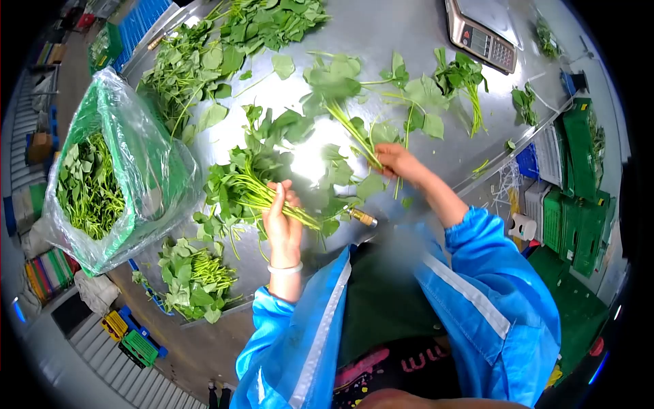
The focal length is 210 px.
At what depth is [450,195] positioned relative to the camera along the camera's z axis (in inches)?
13.14

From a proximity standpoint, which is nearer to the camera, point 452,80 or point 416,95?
point 452,80

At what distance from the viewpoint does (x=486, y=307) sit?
139 millimetres

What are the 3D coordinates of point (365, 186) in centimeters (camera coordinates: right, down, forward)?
(13.7, -6.6, 55.8)

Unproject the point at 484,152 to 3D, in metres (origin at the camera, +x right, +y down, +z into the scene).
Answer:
(0.566, -0.192, 0.506)

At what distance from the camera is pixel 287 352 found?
238 millimetres

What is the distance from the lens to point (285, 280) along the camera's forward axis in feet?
1.289

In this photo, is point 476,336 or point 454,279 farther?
point 454,279

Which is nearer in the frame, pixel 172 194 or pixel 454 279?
pixel 454 279

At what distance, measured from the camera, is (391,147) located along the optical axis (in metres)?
0.376

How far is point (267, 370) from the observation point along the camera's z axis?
22.0cm

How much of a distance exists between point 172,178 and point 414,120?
67.2cm

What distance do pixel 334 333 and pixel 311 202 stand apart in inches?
15.25

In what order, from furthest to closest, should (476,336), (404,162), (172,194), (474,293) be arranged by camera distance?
(172,194) → (404,162) → (474,293) → (476,336)

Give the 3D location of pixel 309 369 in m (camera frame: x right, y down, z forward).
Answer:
(-0.007, 0.183, 0.190)

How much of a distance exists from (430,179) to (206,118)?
0.607 m

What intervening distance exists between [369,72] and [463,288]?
1.841 feet

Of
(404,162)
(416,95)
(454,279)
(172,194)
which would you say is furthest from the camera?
(416,95)

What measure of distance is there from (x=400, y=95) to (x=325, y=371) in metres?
0.636

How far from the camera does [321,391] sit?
0.529ft

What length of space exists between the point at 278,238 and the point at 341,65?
18.98 inches

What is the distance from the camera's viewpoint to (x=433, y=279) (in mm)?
216

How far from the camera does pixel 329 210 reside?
0.577m
